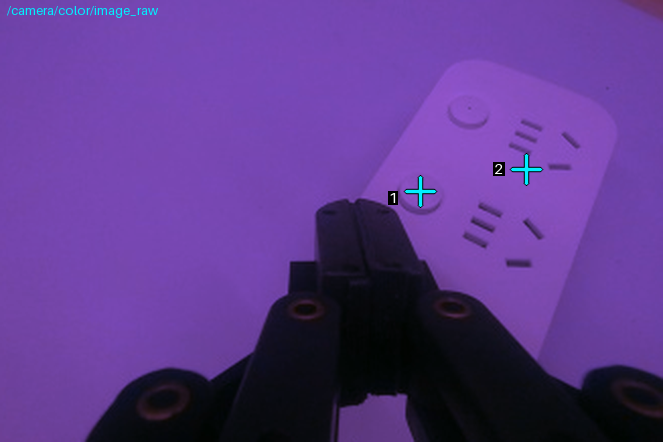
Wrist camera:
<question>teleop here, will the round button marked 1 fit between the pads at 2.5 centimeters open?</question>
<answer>Yes.</answer>
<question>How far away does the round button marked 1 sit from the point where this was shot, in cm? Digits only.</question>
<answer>14.5</answer>
